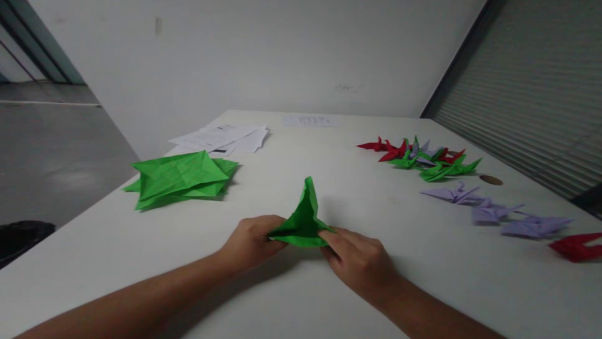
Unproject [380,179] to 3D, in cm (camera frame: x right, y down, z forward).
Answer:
(22.6, 3.5, 57.4)

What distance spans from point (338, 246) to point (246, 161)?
444mm

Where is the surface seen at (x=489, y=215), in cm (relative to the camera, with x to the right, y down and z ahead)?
(40.9, 13.1, 45.0)

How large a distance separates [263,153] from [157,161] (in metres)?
0.302

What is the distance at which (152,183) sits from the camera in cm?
46.9

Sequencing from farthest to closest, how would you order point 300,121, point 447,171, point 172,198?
point 300,121, point 447,171, point 172,198

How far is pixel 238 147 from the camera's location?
2.262 feet

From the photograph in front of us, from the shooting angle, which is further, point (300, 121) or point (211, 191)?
point (300, 121)

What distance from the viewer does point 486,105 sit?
812 mm

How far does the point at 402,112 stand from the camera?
3.705ft

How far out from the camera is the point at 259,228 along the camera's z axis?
0.980 ft

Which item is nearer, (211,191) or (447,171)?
(211,191)

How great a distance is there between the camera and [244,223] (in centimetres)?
30.6

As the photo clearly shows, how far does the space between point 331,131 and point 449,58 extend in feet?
2.694

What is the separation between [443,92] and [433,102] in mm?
75

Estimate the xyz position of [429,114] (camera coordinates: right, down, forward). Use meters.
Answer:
(0.713, -0.405, 1.098)

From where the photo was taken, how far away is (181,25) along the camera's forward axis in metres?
0.874

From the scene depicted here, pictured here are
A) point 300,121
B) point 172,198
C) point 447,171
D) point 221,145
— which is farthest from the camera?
point 300,121

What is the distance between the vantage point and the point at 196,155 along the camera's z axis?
0.579m

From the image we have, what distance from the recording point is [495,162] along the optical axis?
0.701 m

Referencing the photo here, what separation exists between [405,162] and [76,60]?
65.80 inches

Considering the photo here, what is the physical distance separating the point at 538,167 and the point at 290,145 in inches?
32.19

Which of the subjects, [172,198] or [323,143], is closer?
[172,198]
